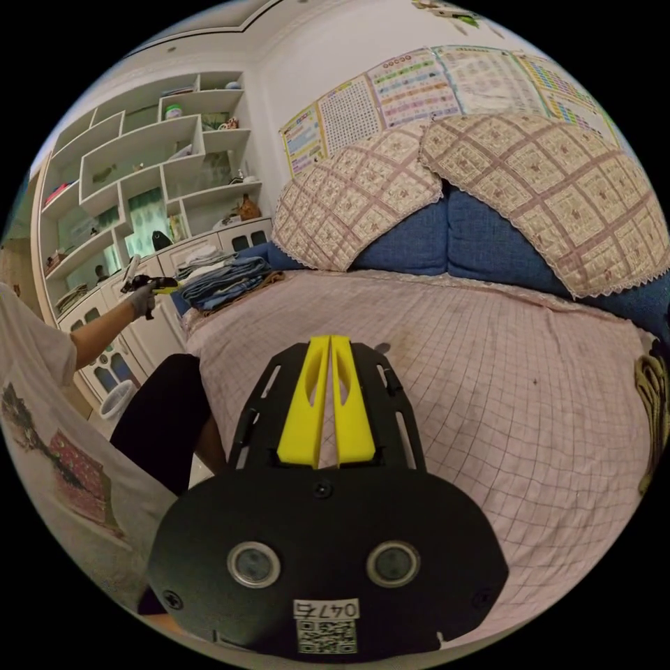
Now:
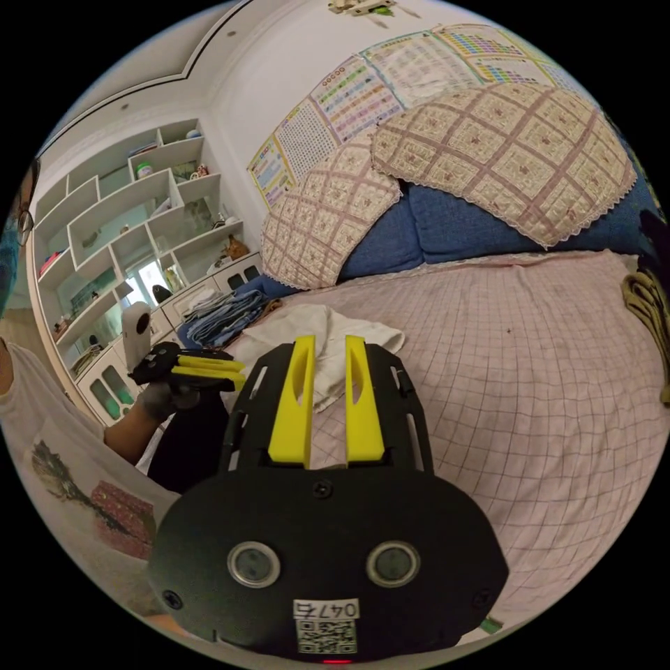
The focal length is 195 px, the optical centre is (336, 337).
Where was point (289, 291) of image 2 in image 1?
[295, 266]
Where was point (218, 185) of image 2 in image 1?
[245, 141]
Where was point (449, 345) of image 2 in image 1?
[475, 383]
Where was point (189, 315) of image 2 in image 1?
[184, 269]
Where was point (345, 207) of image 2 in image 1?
[377, 192]
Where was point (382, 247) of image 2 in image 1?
[407, 245]
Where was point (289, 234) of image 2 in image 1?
[308, 206]
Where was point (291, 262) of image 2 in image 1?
[304, 236]
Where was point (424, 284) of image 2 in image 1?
[448, 298]
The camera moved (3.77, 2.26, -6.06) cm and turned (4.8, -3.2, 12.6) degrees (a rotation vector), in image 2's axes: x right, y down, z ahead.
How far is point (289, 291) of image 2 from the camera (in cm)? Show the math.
Match in image 1: (295, 266)
Lens distortion: small
Without the rotation = (295, 266) rotated by (-4.8, 3.2, -12.6) degrees = (295, 294)
Disparity in x = 295 − 289 = 6 px, too small to triangulate
Depth ≈ 116.0 cm
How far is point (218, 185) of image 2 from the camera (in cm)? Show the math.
Match in image 1: (245, 141)
Lens distortion: too large to triangulate
Depth ≈ 151.2 cm
